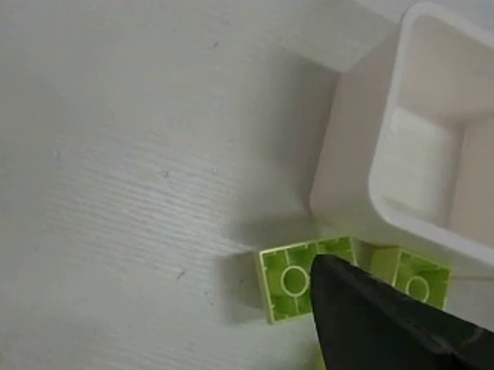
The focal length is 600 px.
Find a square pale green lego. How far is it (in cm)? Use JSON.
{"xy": [415, 276], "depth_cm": 27.6}
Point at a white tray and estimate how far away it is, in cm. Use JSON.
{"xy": [470, 156], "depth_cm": 30.9}
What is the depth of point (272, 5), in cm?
29.7
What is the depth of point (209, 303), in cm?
26.4
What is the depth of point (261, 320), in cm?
27.1
